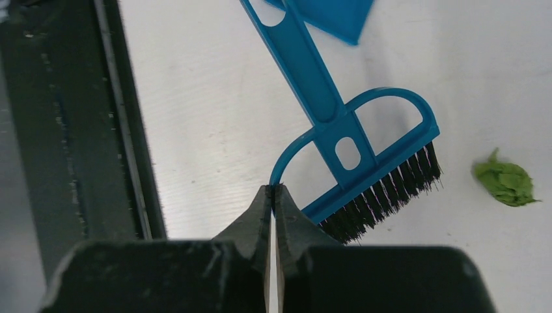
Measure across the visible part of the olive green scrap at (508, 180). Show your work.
Actual span ≈ 2.8 cm
Endpoints: (493, 196), (521, 168)
Span in pixels = √((521 − 493)² + (196 − 168)²) = 40 px
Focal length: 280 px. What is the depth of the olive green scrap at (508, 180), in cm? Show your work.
Distance from the camera = focal length × actual span ÷ span in pixels = 280 × 2.8 ÷ 40 = 19.6 cm
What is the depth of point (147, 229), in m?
0.30
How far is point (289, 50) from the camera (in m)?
0.12
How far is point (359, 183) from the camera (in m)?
0.14
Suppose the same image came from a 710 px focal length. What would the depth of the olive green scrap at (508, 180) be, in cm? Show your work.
Distance from the camera = focal length × actual span ÷ span in pixels = 710 × 2.8 ÷ 40 = 49.7 cm
